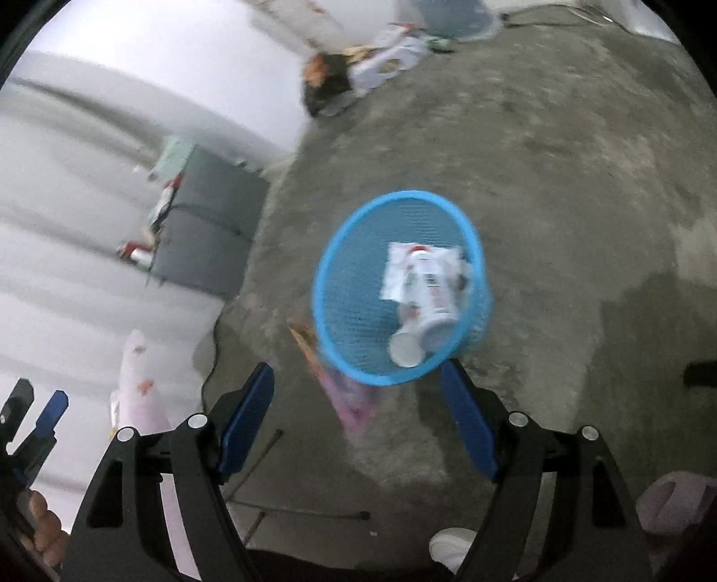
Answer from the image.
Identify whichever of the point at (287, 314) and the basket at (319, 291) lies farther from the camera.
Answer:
point at (287, 314)
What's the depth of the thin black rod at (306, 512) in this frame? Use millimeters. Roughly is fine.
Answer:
590
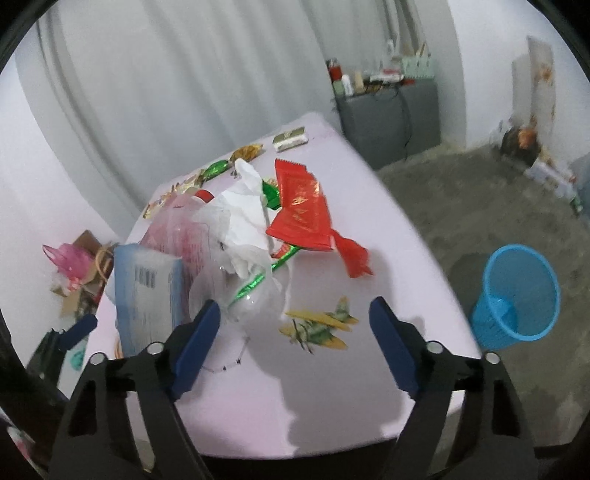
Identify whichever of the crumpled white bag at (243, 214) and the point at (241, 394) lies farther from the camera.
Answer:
crumpled white bag at (243, 214)
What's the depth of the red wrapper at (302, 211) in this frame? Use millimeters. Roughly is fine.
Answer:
238
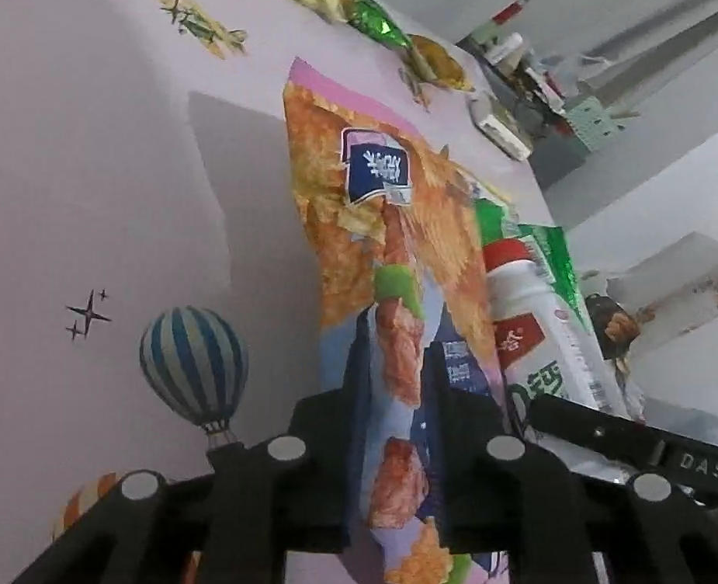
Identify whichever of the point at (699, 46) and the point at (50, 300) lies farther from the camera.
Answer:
point at (699, 46)
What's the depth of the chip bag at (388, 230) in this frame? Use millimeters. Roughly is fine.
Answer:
137
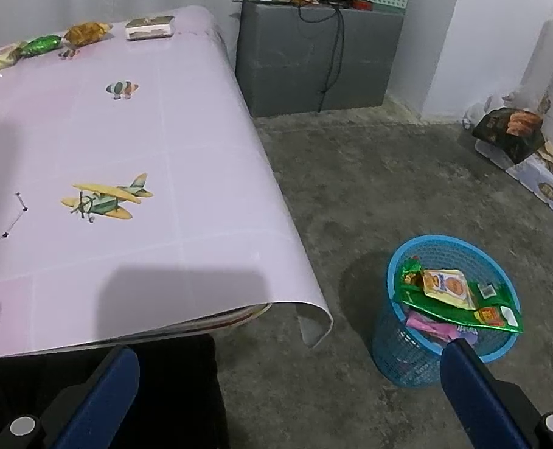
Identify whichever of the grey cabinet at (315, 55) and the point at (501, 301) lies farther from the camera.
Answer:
grey cabinet at (315, 55)
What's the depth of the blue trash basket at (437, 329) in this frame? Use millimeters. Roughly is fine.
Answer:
491
